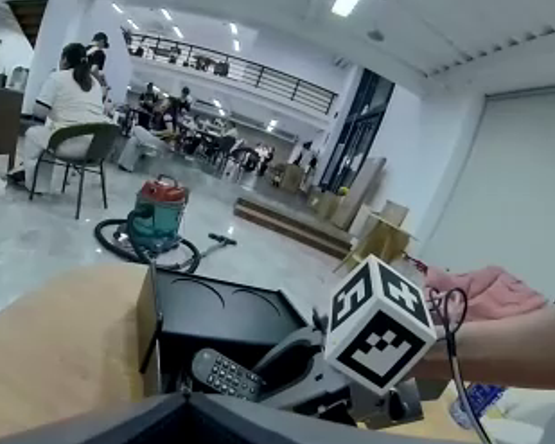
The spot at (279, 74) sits 520 cm from the camera.
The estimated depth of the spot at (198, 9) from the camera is 353 cm.
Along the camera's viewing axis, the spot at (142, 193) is 145 cm out.
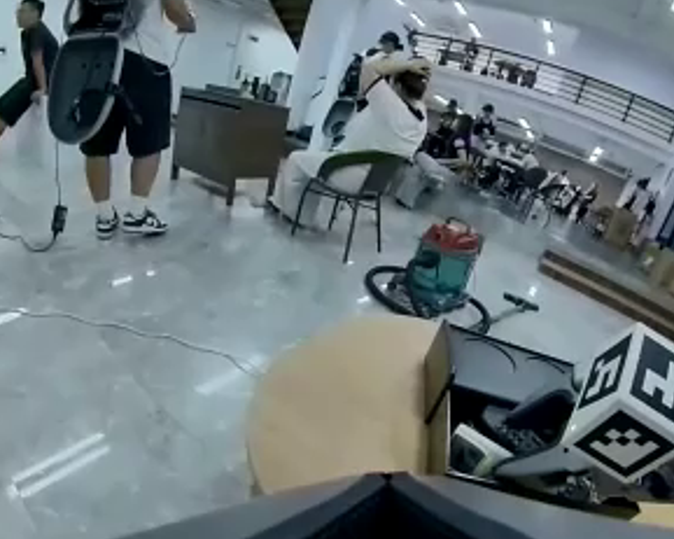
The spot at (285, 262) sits 187 cm from the camera.
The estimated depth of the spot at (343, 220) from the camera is 284 cm.
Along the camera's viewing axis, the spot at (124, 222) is 177 cm out.
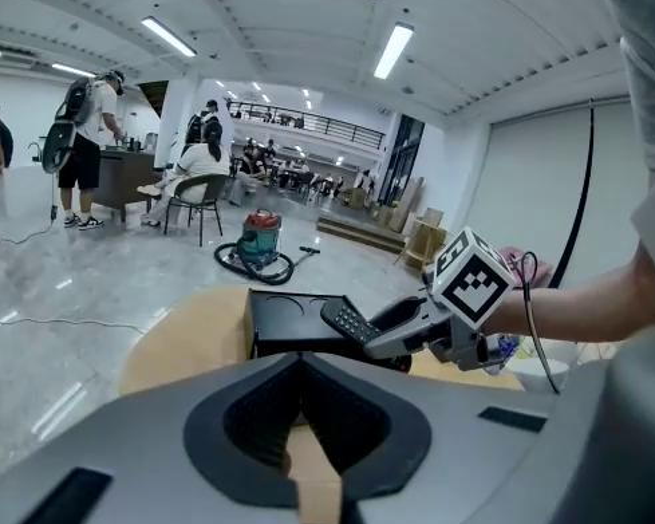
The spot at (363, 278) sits 215 cm from the camera.
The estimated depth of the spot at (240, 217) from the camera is 284 cm.
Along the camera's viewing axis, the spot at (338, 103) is 448 cm out.
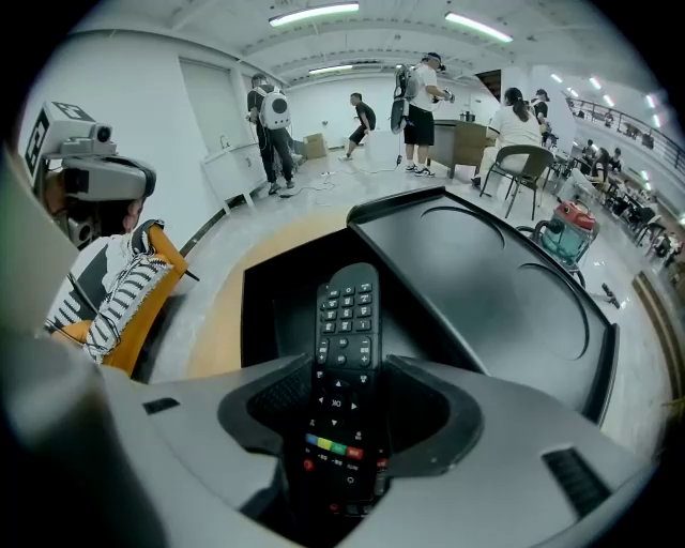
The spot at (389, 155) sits 264 cm from the camera.
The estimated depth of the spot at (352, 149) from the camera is 286 cm.
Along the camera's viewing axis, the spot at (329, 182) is 201 cm out.
